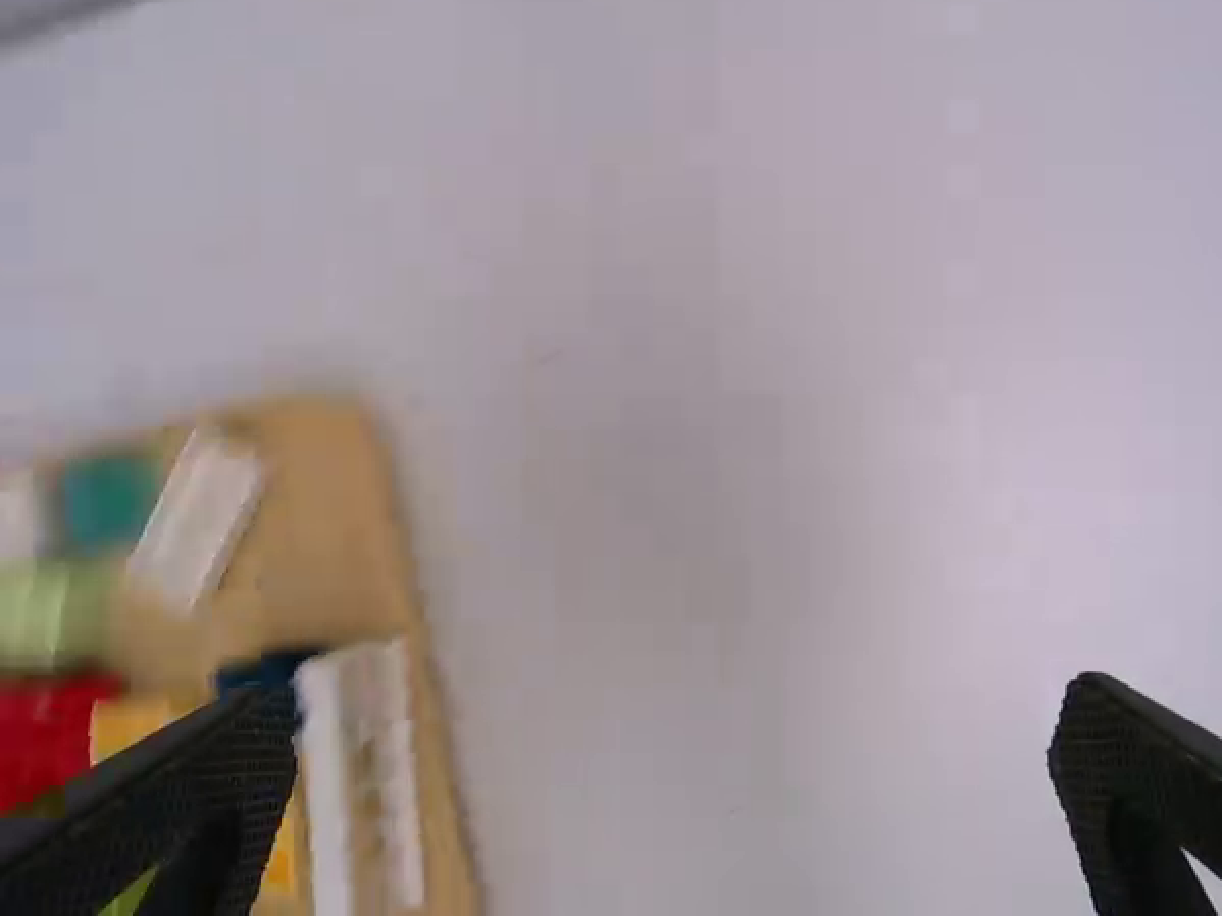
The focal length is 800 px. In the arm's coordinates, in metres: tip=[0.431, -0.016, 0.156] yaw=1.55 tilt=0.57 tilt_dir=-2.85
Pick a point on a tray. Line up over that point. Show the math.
Tray: pixel (325, 506)
Spot straight below the gripper: (774, 580)
Error right in the picture ≈ -0.166 m
Error up in the picture ≈ 0.026 m
Picture right, in the arm's axes = (cos(yaw), sin(yaw)) = (cos(1.55), sin(1.55)) = (0.021, 1.000)
Picture up, in the arm's axes = (-sin(yaw), cos(yaw)) = (-1.000, 0.021)
Move = error right × picture right + error up × picture up = -0.166 × (0.021, 1.000) + 0.026 × (-1.000, 0.021) = (-0.029, -0.165) m
Goal = tip + move = (0.431, -0.016) + (-0.029, -0.165) = (0.402, -0.181) m
Distance to move = √((-0.029)² + (-0.165)²) = 0.168 m
Lined up already (within 0.02 m)? 0.168 ≥ 0.02, so no
